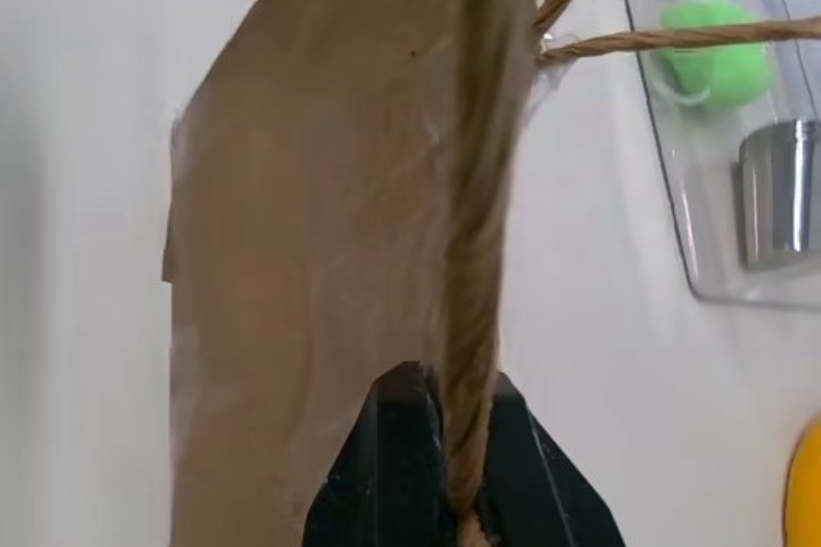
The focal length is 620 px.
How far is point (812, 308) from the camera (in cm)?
46.8
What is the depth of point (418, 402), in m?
0.074
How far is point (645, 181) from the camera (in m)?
0.402
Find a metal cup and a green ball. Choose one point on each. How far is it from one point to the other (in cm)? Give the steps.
Metal cup: at (787, 159), depth ≈ 40.1 cm
Green ball: at (733, 74), depth ≈ 41.2 cm
Difference in the image plane ≈ 6.8 cm
Depth difference = 41.2 - 40.1 = 1.1 cm
Straight-line distance = √(difference in the image plane² + depth difference²) = √(6.8² + 1.1²) = 6.9 cm
